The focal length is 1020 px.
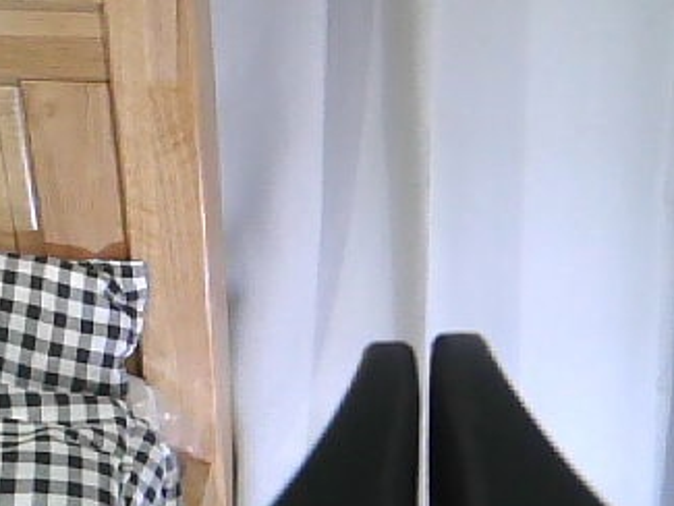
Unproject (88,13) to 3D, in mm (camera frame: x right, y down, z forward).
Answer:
(-174, -168, 724)

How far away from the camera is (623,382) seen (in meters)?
1.007

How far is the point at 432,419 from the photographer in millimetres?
105

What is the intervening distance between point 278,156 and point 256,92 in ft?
0.198

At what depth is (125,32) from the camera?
0.720 metres

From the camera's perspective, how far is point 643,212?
879 mm

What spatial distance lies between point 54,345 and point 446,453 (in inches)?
28.84

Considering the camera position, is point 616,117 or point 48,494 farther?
point 616,117

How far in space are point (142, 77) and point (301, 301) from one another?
0.285m

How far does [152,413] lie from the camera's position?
0.849 m

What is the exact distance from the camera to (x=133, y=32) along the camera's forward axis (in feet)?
2.361

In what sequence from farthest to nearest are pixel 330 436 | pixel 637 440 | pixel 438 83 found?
pixel 637 440
pixel 438 83
pixel 330 436

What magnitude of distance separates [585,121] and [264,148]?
276 mm

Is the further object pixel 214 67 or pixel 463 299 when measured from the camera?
pixel 463 299

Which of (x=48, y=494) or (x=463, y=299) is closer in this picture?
(x=48, y=494)

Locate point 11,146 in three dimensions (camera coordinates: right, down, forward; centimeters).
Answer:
(-24.0, -8.0, 78.2)

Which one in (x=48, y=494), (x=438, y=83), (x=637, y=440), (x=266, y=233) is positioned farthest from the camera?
(x=637, y=440)

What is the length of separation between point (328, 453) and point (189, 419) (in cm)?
81.0

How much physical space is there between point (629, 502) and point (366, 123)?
0.527 meters

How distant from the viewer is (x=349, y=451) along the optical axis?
94 mm

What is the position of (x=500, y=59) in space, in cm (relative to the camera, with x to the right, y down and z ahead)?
(13.3, -15.7, 81.8)

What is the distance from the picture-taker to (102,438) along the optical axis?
2.478 feet

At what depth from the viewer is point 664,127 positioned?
863 mm
